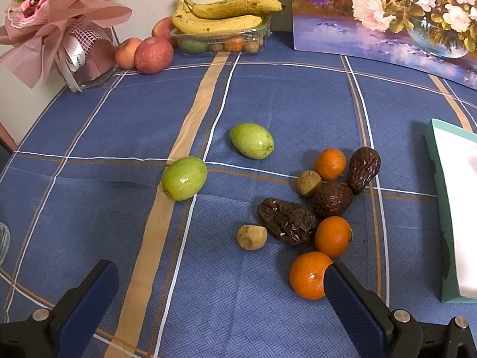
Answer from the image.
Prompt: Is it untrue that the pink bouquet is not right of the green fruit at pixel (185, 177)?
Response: No.

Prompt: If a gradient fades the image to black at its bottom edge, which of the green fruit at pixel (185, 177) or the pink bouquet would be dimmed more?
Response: The green fruit.

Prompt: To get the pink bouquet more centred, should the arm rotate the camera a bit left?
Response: Yes.

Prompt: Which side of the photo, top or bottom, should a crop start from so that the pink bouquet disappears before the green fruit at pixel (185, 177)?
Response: Top.

